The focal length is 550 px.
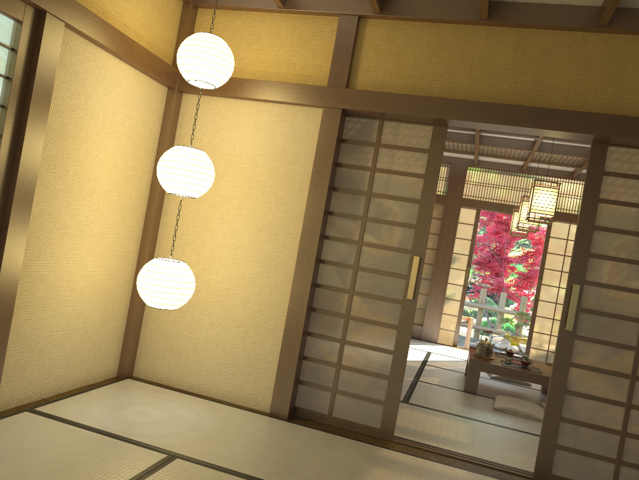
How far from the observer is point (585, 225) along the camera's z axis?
361 cm

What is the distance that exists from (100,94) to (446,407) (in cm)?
380

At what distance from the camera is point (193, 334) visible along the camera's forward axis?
418cm

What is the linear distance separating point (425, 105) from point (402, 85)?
25cm

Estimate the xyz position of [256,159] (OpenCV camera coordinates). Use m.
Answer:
(-0.47, -0.60, 4.11)

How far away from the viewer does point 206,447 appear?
10.4 ft

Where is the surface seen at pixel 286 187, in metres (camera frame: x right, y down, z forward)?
(-0.24, -0.38, 4.04)

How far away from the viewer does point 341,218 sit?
406cm

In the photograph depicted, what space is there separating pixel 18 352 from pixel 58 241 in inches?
26.8

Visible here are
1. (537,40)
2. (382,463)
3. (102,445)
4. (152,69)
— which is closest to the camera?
(102,445)

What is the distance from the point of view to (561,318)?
362 cm

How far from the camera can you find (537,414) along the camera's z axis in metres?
5.10

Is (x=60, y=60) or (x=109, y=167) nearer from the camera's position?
(x=60, y=60)

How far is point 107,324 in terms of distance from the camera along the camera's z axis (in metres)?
4.00

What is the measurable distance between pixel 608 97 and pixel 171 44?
3072 millimetres

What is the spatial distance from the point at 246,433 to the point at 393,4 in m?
3.03

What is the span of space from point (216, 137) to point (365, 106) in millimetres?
1169

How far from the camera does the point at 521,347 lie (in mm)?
10071

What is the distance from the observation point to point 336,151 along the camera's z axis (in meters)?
3.94

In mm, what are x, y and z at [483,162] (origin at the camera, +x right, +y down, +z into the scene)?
(2597, -1232, 8775)

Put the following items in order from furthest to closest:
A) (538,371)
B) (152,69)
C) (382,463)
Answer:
(538,371)
(152,69)
(382,463)

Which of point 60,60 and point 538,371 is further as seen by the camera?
point 538,371

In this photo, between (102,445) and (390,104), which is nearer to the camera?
(102,445)
